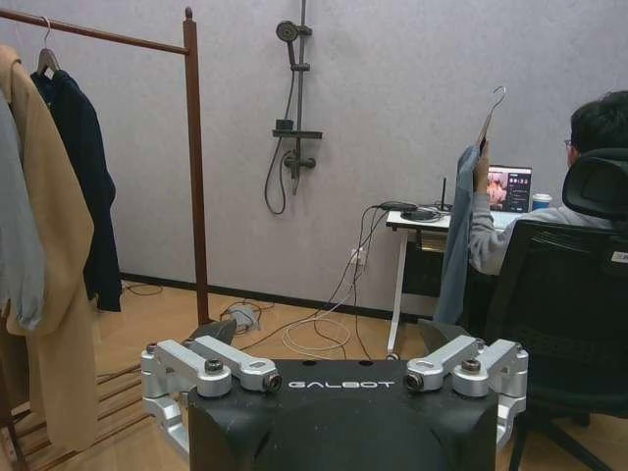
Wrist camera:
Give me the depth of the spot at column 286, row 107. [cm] 228.8 cm
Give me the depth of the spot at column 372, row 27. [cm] 207.0 cm
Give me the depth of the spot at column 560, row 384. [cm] 115.0 cm
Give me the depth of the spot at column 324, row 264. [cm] 247.5 cm
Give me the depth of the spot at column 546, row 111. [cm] 196.4 cm
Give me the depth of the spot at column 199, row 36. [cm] 231.3 cm
